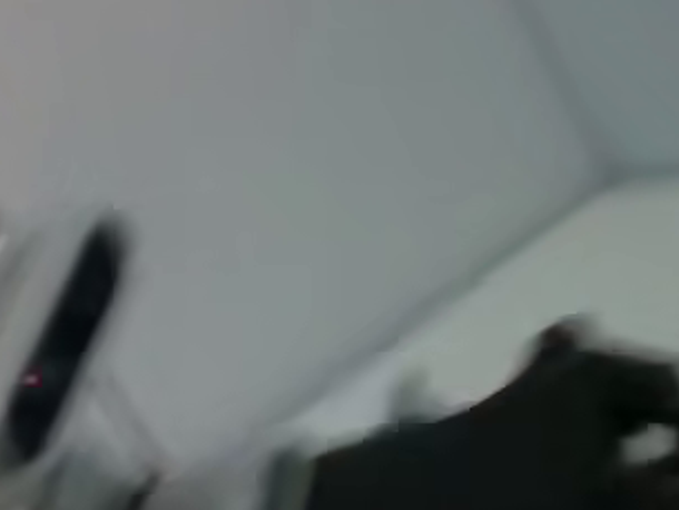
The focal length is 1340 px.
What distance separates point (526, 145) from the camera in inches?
39.13

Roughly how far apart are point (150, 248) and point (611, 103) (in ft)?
1.085

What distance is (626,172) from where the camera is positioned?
96.8cm

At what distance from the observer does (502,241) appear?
992 mm

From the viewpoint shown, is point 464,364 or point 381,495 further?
point 464,364

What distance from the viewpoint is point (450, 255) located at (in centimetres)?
97.7

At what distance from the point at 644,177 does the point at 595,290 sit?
15.4 cm

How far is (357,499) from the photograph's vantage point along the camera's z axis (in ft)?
1.288

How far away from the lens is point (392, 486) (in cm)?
38.9

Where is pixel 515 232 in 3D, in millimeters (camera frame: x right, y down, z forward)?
(130, -17, 995)

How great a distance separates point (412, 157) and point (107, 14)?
229 millimetres

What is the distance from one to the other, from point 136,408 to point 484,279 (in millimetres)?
266

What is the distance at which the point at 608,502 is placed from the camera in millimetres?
367

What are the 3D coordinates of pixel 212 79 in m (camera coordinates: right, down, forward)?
(-0.084, -0.118, 0.915)

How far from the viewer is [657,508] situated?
1.217 feet

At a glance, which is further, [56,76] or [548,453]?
[56,76]

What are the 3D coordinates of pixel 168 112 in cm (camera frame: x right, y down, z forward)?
(-11.2, -9.4, 90.6)

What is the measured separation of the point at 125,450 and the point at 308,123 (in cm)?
25.1

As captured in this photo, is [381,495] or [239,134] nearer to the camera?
[381,495]

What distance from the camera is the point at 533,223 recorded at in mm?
1001

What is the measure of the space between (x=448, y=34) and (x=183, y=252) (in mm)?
248
